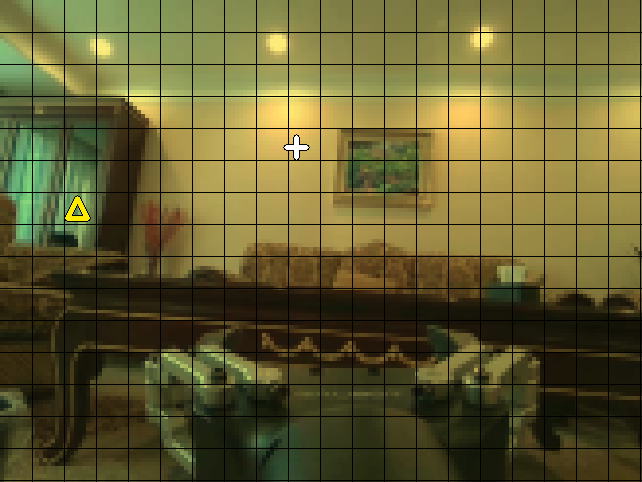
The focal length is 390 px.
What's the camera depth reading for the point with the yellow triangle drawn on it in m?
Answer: Estimated at 3.21 metres.
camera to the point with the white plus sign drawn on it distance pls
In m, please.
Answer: I'd say 3.44 metres.
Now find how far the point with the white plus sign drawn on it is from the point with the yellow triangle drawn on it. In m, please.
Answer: 1.89 metres
